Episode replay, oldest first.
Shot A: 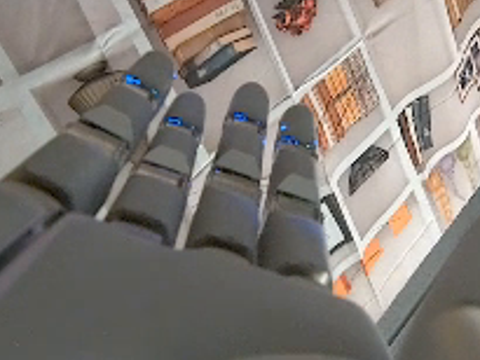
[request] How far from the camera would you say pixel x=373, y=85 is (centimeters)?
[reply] Approximately 89 cm
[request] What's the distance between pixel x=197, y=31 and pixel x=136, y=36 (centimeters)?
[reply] Approximately 8 cm
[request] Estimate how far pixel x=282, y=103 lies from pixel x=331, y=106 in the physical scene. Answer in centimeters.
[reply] Approximately 10 cm
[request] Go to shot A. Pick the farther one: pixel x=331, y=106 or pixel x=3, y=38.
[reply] Pixel x=331, y=106
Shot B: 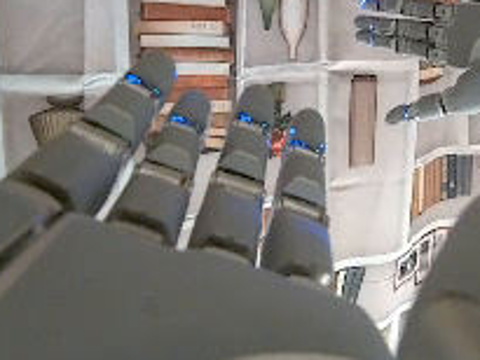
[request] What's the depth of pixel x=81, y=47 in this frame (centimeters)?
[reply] Approximately 66 cm
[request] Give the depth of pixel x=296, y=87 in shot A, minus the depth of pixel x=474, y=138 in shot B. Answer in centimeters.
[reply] -29 cm
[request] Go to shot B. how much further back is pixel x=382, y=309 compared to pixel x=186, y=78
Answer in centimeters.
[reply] Approximately 34 cm
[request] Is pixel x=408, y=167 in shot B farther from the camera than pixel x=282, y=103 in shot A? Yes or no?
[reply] Yes
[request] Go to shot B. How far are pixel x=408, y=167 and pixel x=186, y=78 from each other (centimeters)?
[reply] Approximately 50 cm
